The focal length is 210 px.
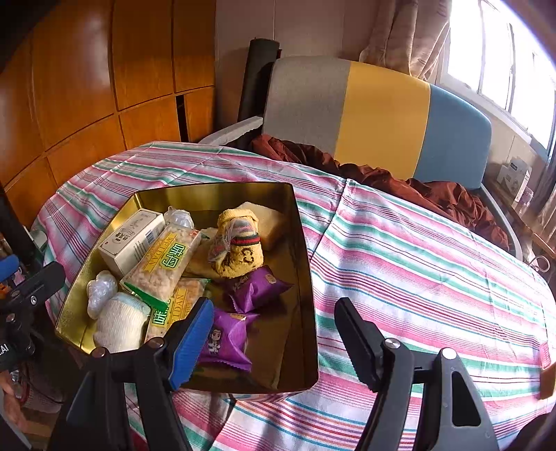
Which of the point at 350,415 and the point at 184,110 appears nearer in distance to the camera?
the point at 350,415

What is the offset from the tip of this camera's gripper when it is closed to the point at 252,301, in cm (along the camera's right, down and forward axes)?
(-2.2, 2.3, 7.9)

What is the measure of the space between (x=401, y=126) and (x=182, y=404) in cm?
105.9

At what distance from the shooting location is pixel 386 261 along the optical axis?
0.281 meters

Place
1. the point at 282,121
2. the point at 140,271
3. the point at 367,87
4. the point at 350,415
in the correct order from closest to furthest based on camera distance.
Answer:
the point at 350,415 < the point at 140,271 < the point at 367,87 < the point at 282,121

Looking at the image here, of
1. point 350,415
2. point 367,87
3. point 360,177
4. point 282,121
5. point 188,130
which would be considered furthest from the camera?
point 188,130

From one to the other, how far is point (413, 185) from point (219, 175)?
0.562 metres

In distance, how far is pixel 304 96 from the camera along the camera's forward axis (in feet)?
2.655

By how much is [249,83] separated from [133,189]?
2.982 feet

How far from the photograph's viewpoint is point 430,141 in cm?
66.0

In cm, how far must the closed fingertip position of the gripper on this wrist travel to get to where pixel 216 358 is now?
8.5

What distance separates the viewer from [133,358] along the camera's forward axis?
2.44 inches

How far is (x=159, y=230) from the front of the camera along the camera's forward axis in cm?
27.0

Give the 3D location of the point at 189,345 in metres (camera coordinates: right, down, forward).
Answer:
(-0.036, 0.044, 0.078)

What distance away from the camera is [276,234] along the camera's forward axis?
28.1 cm

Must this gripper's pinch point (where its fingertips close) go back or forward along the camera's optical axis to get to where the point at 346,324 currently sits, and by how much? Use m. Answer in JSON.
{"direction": "back", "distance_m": 0.039}

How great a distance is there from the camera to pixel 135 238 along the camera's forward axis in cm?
23.0

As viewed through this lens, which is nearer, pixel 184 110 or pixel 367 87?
pixel 367 87

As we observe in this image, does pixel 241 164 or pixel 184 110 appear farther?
pixel 184 110

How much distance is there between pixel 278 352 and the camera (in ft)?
0.634

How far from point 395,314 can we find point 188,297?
0.793ft

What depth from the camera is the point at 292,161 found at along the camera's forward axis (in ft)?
1.859

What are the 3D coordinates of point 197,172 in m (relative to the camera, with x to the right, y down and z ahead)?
(-0.180, -0.166, 0.463)

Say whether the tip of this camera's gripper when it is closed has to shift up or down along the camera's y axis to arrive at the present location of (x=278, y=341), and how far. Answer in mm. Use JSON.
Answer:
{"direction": "down", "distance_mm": 65}

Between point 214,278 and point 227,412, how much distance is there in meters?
0.149

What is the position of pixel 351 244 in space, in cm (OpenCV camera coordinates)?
(12.0, 0.3, 31.1)

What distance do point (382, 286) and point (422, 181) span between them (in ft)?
2.655
